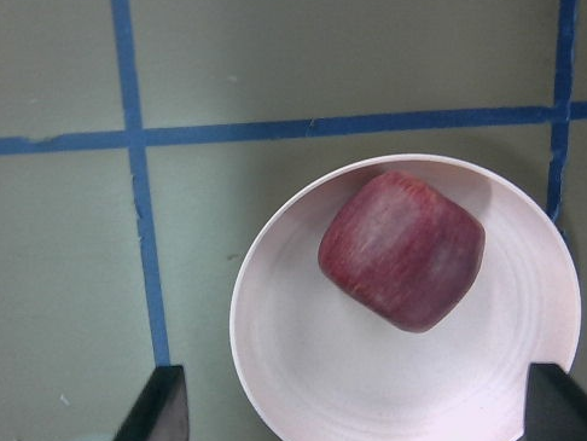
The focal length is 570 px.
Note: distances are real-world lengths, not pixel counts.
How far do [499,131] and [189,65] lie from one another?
0.567 ft

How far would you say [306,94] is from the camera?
31.0 centimetres

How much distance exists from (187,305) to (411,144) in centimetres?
16.2

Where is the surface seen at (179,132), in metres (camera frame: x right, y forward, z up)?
(-0.063, 0.318, 0.049)

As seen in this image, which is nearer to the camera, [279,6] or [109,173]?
[279,6]

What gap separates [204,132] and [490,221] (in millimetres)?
166

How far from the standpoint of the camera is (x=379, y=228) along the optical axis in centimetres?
25.8

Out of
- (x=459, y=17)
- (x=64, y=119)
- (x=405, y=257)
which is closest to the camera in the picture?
(x=405, y=257)

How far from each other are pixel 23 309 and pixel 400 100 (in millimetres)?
256

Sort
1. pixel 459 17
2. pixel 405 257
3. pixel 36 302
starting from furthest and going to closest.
pixel 36 302 → pixel 459 17 → pixel 405 257

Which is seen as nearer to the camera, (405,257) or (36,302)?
(405,257)

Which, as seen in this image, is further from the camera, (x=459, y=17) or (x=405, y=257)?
(x=459, y=17)

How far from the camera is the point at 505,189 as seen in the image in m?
0.289

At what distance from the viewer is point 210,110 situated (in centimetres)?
31.5

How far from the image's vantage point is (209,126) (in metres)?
0.317

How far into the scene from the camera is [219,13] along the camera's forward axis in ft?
0.993

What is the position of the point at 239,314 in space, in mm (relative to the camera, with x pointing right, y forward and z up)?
(-30, 317, -53)

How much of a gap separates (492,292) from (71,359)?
0.853 ft

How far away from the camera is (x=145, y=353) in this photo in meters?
0.352

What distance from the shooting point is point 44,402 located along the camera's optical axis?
363mm

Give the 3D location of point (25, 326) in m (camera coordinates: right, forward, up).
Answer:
(-0.164, 0.351, -0.065)

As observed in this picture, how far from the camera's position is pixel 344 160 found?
31.8 centimetres

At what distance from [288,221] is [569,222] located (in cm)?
16.3
